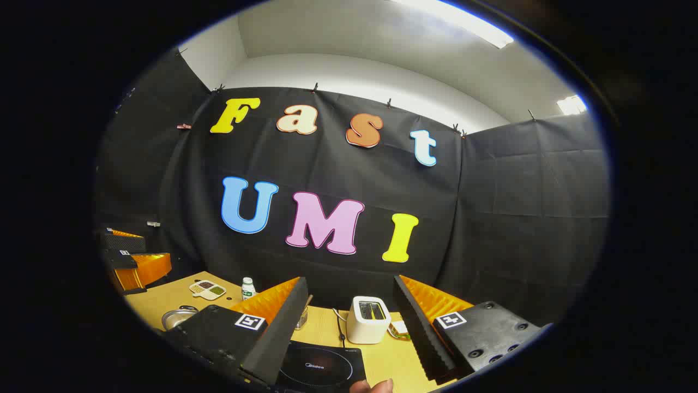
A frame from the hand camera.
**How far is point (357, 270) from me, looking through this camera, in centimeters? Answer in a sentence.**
Along the camera's viewing axis, point (357, 270) is 87.5 centimeters out.

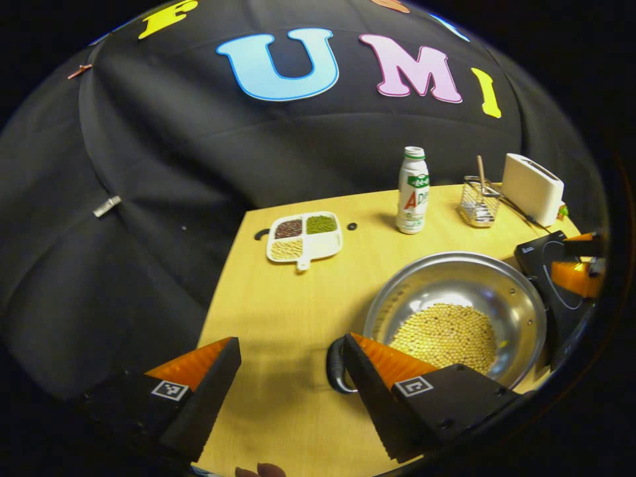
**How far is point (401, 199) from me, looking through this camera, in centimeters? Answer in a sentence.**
Along the camera's viewing axis, point (401, 199) is 42.3 centimeters out.

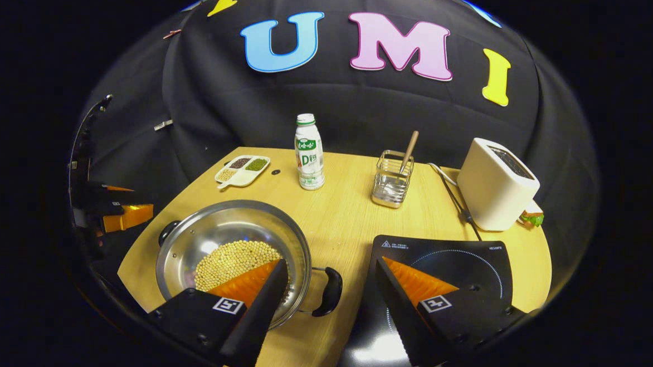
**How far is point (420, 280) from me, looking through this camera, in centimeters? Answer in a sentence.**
Along the camera's viewing axis, point (420, 280) is 9.6 centimeters out.

